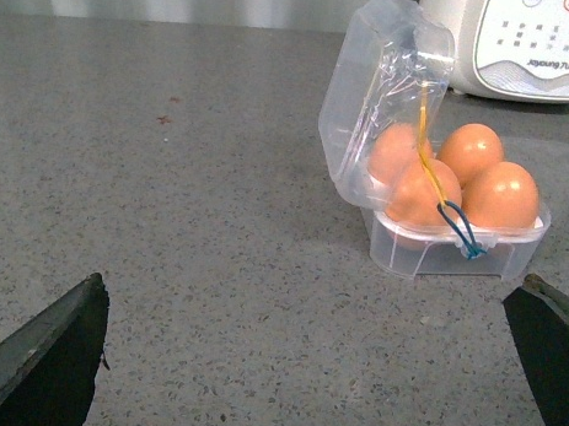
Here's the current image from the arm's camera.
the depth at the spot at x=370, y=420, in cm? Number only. 20.6
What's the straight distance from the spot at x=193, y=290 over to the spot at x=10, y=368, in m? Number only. 0.190
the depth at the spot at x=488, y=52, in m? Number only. 0.463
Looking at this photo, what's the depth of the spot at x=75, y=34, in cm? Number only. 64.6
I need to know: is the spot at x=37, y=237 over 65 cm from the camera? no
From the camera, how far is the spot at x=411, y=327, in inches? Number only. 9.8
